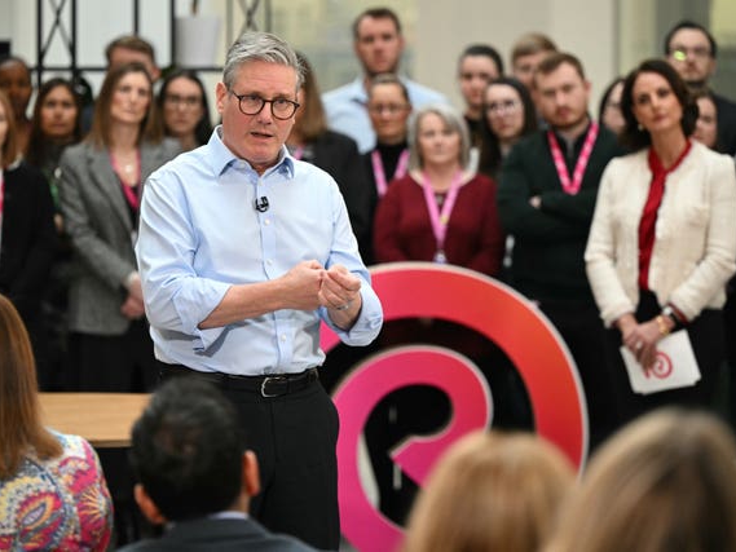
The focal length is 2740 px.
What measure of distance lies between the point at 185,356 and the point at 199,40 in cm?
804

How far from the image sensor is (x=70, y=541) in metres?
5.62

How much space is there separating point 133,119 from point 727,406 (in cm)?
283

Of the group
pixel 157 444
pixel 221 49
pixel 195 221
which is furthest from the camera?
pixel 221 49

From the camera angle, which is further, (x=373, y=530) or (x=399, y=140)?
(x=399, y=140)

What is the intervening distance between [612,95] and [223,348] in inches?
239

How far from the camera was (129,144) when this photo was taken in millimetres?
11279

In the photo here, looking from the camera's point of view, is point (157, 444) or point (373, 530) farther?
point (373, 530)

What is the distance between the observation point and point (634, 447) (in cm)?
276

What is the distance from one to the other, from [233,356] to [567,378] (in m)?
4.29

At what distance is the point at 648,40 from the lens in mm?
17503

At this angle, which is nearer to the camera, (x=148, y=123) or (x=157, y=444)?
(x=157, y=444)

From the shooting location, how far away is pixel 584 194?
413 inches

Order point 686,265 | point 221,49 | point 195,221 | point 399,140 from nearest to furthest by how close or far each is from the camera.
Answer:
point 195,221 → point 686,265 → point 399,140 → point 221,49

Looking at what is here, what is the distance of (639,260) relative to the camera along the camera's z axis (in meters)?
9.91

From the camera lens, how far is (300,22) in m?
18.8

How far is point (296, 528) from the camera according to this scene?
20.1 ft

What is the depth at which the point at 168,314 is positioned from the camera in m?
5.98

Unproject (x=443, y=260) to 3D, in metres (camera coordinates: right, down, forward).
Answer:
(0.30, -0.06, 10.80)

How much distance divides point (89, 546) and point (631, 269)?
4.47 metres

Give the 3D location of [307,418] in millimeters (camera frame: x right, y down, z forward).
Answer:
(-137, 320, 6158)

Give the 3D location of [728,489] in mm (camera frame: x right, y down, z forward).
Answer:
(360, 213, 2734)

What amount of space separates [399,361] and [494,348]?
0.66 metres
